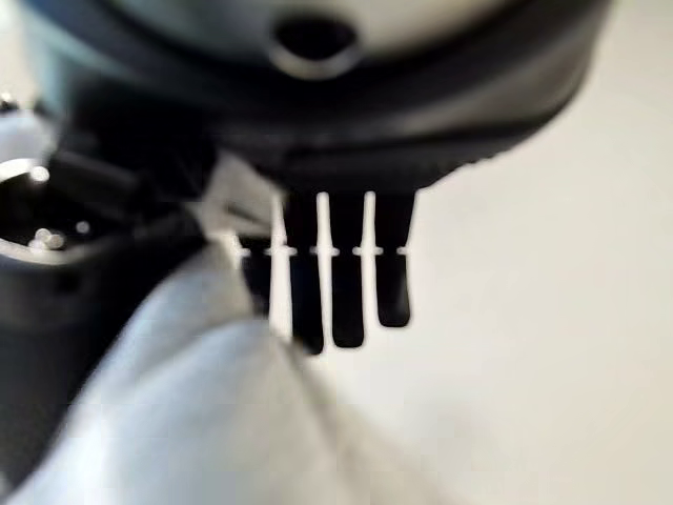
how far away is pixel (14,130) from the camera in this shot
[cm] It's 10.9 cm away.
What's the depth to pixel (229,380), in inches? Roughly 2.8 in.
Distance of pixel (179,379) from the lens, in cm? The camera is 6.1 cm from pixel (179,379).
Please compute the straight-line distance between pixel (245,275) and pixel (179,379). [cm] I'd say 6.9 cm.
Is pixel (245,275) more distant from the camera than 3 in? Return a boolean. True
